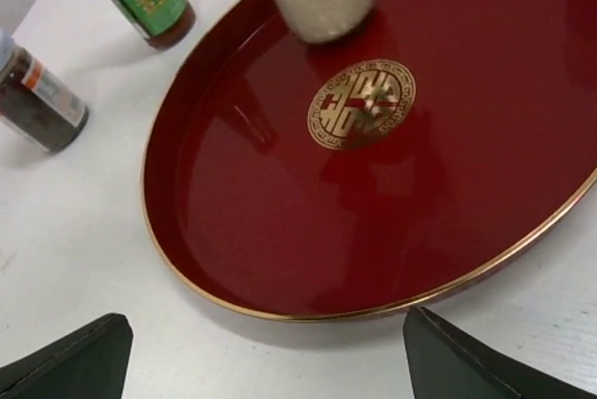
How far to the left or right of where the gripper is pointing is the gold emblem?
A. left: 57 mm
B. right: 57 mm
B

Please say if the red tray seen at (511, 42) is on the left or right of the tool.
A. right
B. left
A

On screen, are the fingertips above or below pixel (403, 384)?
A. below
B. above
B

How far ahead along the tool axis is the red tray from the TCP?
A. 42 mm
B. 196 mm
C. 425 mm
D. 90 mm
B

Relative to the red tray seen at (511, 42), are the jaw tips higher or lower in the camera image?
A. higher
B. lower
B

